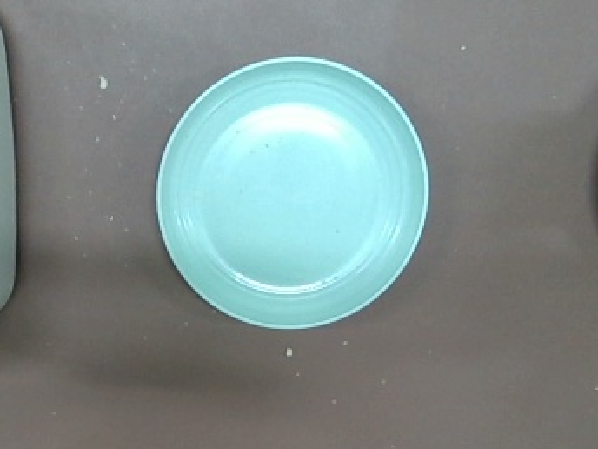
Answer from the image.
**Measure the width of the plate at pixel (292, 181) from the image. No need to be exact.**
0.20 m

